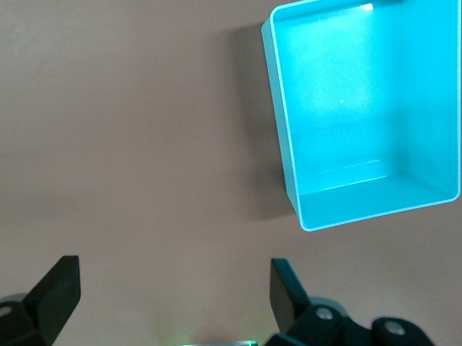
> the bin at <282, 110> relative to the jaws, all three axes please
Roughly 12.8 centimeters to the right, 7.5 centimeters up and 29.4 centimeters forward.
